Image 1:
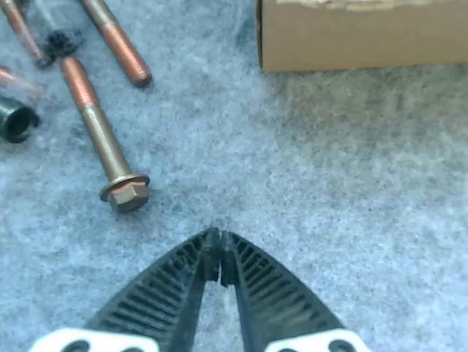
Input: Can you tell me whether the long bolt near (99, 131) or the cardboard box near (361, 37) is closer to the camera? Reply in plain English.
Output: The cardboard box, by the look of it.
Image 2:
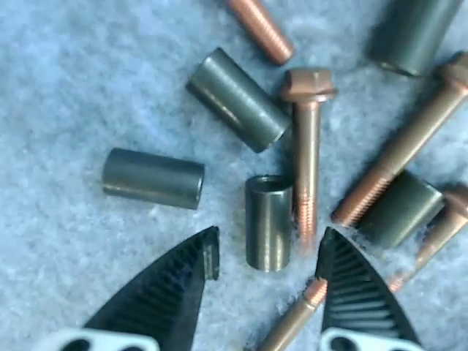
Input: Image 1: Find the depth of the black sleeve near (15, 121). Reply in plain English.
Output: Its depth is about 140 mm.
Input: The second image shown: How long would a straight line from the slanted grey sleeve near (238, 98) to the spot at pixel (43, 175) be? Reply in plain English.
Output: Close to 83 mm.
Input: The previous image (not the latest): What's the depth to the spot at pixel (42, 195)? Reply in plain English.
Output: I'd estimate 145 mm.
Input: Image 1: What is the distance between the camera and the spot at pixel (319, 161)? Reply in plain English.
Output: Close to 139 mm.
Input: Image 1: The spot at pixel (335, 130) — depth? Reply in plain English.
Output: I'd estimate 140 mm.
